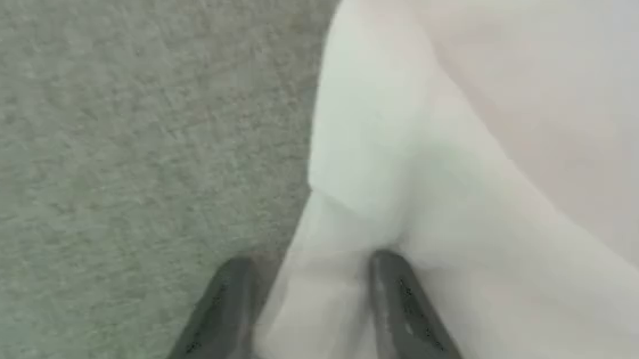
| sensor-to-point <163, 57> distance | 10 centimetres |
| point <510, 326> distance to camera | 9 centimetres |
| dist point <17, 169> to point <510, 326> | 9 centimetres |
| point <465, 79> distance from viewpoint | 9 centimetres |
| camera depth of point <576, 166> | 9 centimetres |
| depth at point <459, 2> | 9 centimetres |
